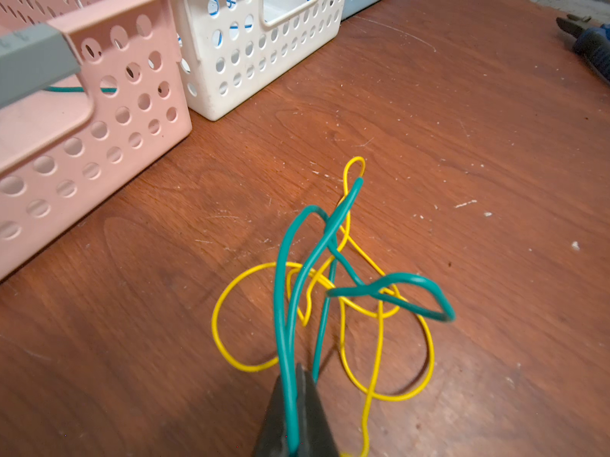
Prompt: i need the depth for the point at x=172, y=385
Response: 11.1 centimetres

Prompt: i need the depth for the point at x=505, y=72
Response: 28.3 centimetres

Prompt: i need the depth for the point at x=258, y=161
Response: 18.4 centimetres

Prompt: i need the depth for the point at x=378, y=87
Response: 24.7 centimetres

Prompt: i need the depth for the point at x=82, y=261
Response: 13.5 centimetres

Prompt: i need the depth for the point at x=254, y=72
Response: 20.4 centimetres

